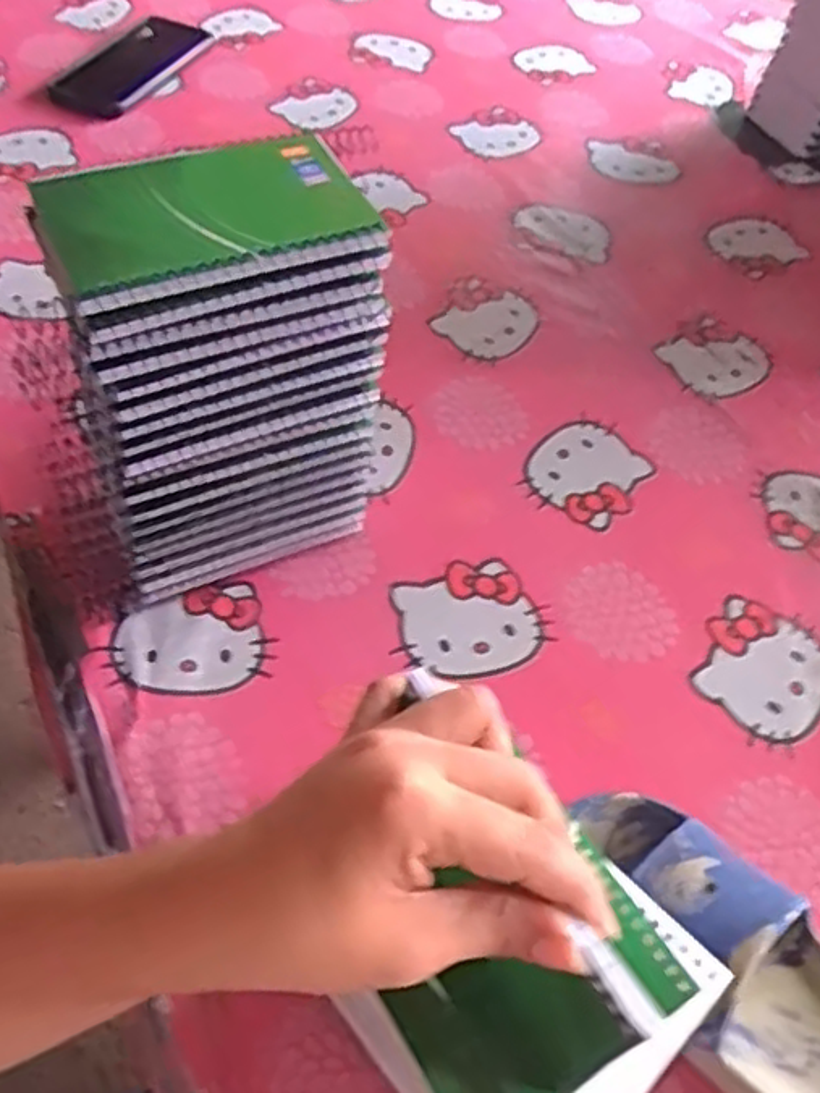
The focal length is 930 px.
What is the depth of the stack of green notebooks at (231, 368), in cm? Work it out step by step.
Edge pixels: (188, 151), (298, 554)
Real size ≈ 21.1 cm
Apparent size = √((298 - 188)² + (554 - 151)²) = 418 px
Distance = focal length · real size / apparent size = 930 · 21.1 / 418 = 46.9 cm
